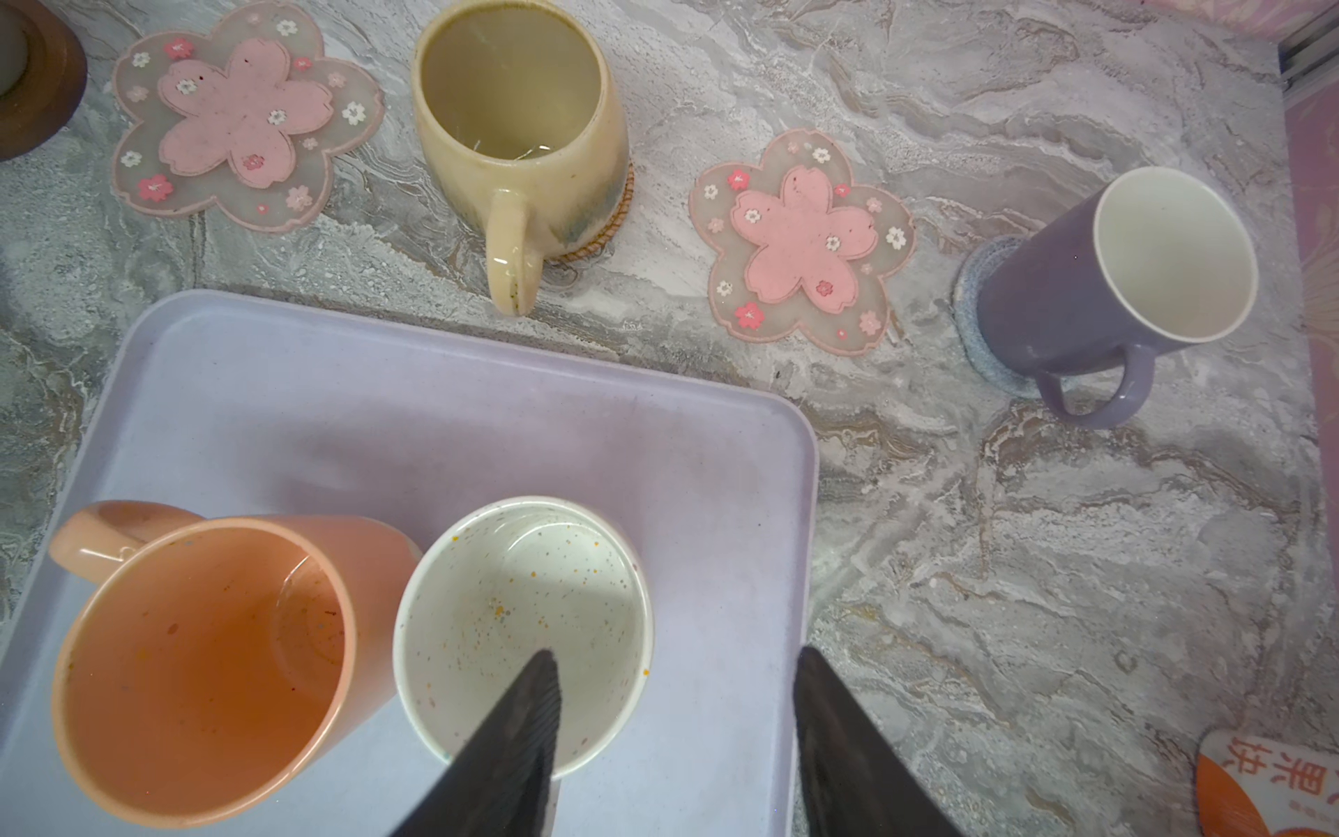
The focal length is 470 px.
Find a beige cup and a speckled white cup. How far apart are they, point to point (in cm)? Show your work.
Beige cup: pixel (518, 111), depth ≈ 25.4 cm
Speckled white cup: pixel (527, 579), depth ≈ 24.9 cm
Gap across the image ≈ 23.4 cm
Depth gap = 25.4 - 24.9 = 0.5 cm
Total distance = √(gap across the image² + depth gap²) = √(23.4² + 0.5²) = 23.4 cm
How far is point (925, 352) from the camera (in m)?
0.31
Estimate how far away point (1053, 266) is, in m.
0.25
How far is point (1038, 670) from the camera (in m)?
0.28
